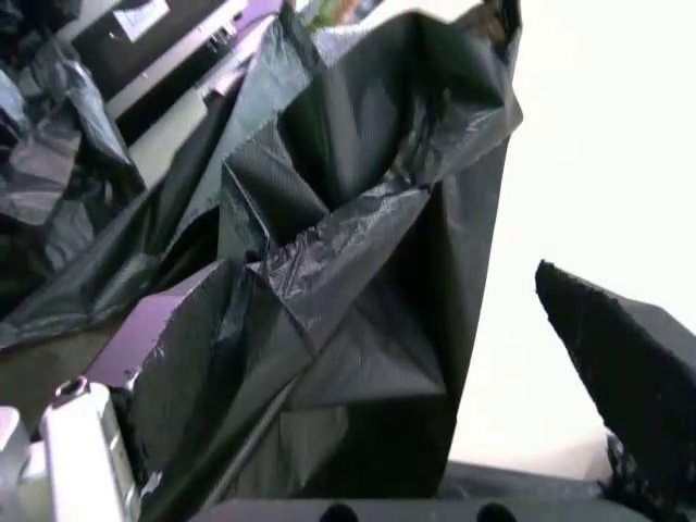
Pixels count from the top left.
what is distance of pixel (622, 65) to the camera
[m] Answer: about 0.475 metres
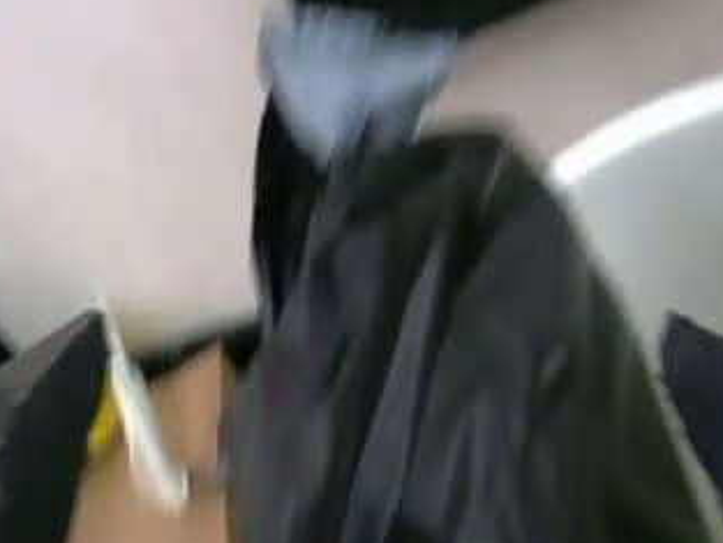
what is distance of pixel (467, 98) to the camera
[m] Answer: about 0.516 metres
